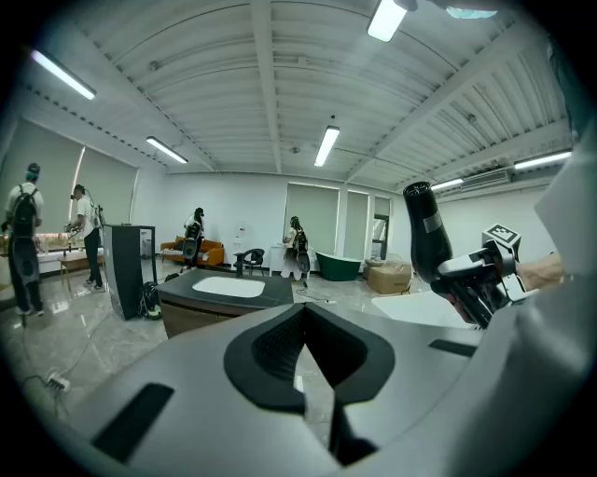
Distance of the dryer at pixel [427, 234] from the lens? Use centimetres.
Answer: 18.3 centimetres.
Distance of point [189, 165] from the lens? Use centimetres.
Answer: 334.0 centimetres.
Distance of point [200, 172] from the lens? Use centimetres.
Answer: 354.4 centimetres.
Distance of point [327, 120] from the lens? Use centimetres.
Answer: 176.0 centimetres.
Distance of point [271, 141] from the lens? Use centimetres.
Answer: 215.3 centimetres.
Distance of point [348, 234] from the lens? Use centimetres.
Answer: 391.6 centimetres.
